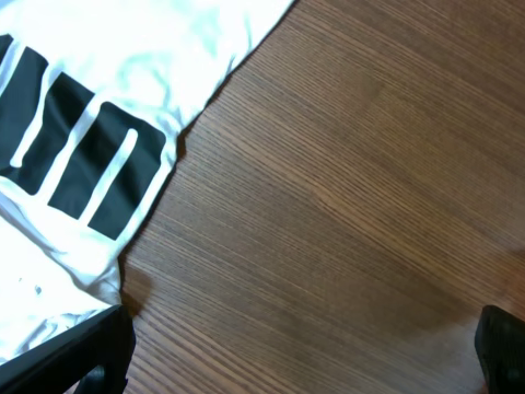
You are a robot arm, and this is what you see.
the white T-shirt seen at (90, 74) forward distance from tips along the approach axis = 17 centimetres
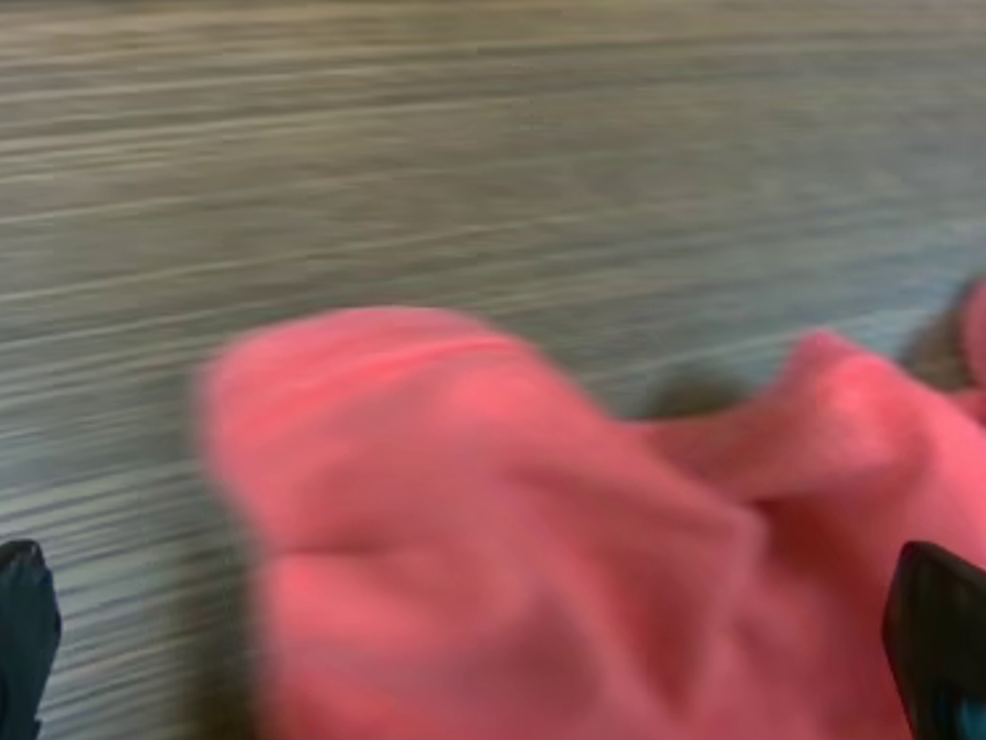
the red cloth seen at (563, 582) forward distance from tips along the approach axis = 3 centimetres
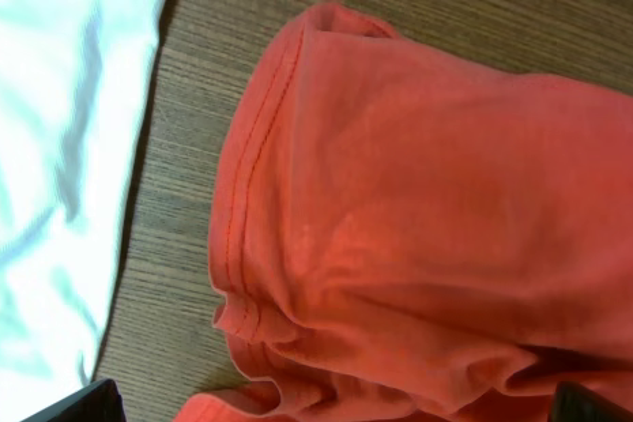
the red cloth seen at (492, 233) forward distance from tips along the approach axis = 10 centimetres
